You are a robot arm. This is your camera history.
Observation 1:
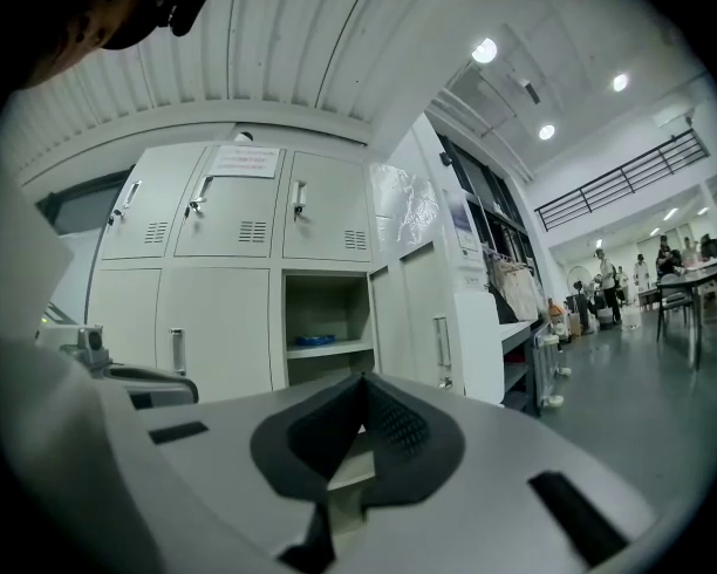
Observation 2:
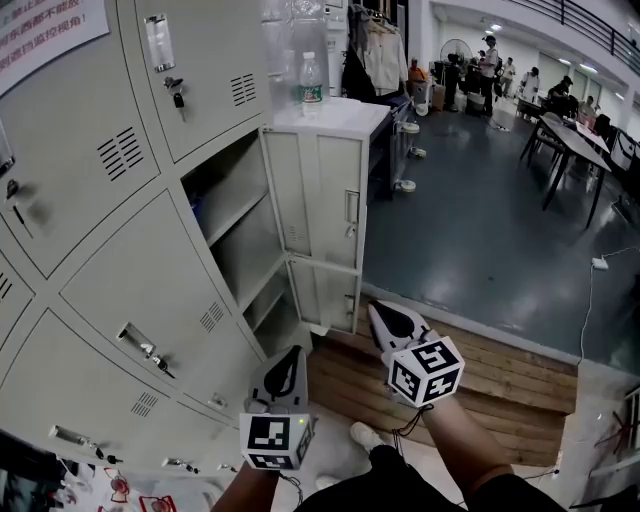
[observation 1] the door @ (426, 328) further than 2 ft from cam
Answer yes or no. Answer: no
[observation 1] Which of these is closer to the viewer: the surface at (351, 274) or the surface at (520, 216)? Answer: It's the surface at (351, 274).
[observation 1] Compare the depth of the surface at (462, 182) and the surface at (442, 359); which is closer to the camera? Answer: The surface at (442, 359) is the nearer one.
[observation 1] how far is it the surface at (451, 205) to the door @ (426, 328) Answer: Just about 5.7 ft.
